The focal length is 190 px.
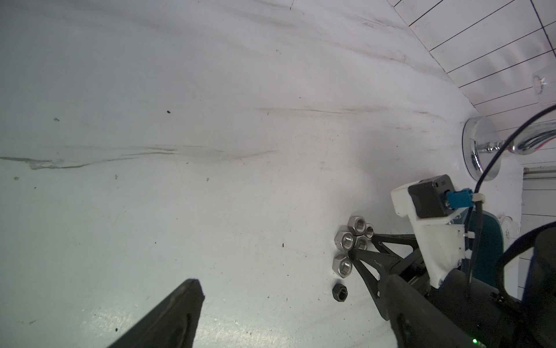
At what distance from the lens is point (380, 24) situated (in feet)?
1.127

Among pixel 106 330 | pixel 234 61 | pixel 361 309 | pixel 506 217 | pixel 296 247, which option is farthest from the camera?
pixel 506 217

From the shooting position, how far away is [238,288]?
0.205 meters

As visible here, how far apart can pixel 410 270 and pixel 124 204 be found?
0.281 m

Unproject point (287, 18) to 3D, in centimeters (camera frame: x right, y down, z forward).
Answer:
(0.5, -18.9, 25.4)

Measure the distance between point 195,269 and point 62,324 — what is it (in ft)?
0.305

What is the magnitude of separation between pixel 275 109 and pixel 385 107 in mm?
211

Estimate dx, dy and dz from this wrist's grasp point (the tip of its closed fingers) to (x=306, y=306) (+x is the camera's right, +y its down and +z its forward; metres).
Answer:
(0.027, 0.103, 0.146)

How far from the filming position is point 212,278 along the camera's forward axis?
7.65 inches

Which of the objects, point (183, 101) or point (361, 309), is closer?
point (183, 101)

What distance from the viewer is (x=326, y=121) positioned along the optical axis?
0.274 meters

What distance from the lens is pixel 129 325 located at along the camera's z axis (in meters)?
0.163

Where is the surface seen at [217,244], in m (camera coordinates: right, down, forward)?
(-0.068, 0.067, 0.198)

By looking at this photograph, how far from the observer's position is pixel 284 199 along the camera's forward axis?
0.237 metres

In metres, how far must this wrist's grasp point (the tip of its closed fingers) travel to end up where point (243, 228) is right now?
0.125

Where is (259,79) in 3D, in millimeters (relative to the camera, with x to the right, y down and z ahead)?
(-29, -105, 231)

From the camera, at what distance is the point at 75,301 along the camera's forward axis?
149 mm

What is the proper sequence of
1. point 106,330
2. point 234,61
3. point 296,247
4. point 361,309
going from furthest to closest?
point 361,309 → point 296,247 → point 234,61 → point 106,330

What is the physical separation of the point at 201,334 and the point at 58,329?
0.104 m

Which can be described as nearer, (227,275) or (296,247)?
(227,275)

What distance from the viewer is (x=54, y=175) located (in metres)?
0.148

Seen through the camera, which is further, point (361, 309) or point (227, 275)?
point (361, 309)

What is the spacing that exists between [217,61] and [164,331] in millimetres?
219

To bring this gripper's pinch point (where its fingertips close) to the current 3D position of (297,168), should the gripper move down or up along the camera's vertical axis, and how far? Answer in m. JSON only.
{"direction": "up", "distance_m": 0.057}

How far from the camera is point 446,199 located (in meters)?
0.179

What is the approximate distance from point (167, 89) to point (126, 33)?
0.053m

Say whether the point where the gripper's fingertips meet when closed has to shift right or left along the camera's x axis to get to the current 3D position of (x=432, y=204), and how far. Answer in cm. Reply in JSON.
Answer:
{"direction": "right", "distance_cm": 13.6}
